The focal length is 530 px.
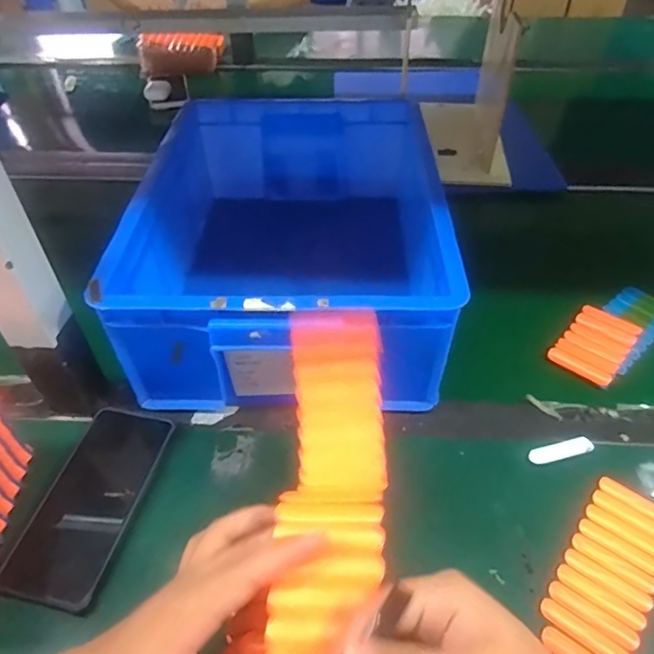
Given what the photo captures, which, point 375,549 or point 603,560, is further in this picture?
point 603,560

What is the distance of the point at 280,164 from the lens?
751 millimetres

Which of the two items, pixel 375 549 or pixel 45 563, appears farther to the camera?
pixel 45 563

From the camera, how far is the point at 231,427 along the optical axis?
1.663ft

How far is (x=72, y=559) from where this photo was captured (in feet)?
1.674

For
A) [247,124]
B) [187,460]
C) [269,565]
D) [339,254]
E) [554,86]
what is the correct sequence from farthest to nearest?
[554,86] > [339,254] > [247,124] > [187,460] > [269,565]

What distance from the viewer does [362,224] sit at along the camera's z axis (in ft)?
2.553

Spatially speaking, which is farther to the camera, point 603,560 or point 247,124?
point 247,124

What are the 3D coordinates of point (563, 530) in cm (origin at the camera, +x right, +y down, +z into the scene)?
(19.2, 16.5, 43.0)

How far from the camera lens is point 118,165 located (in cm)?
92.1

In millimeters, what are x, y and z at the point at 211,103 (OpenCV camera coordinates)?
(-153, -296, 705)

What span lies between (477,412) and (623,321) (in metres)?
0.226

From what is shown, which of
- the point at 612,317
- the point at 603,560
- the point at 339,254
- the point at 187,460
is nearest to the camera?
the point at 603,560

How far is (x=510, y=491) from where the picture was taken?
17.93 inches

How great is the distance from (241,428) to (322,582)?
229 mm

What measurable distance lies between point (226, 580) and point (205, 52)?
114.7 centimetres

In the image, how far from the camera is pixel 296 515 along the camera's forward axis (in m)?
0.321

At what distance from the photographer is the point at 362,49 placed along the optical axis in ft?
4.026

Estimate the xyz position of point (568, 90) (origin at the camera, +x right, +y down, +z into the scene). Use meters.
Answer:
(0.513, -0.502, 1.128)

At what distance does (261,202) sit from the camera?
775 mm

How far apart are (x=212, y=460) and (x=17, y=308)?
203 millimetres

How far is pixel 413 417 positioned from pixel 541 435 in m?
0.118

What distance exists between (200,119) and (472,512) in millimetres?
576
